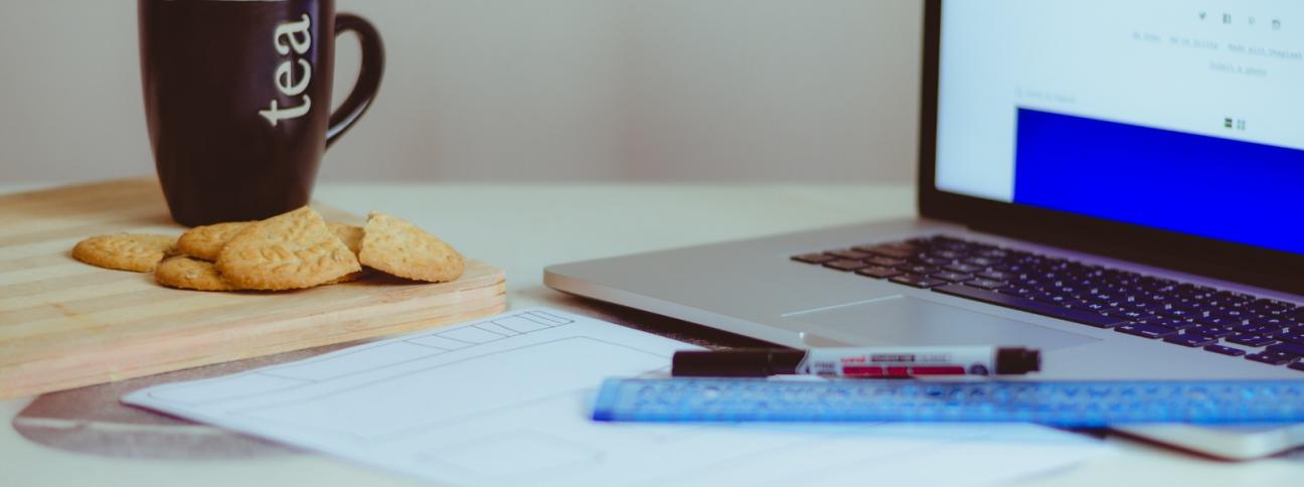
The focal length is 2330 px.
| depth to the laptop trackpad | 0.94 meters |
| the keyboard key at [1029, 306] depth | 0.96 meters |
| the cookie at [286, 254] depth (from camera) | 0.96 meters |
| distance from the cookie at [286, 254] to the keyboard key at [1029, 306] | 0.31 meters |
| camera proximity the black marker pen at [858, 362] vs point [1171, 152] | the black marker pen at [858, 362] |
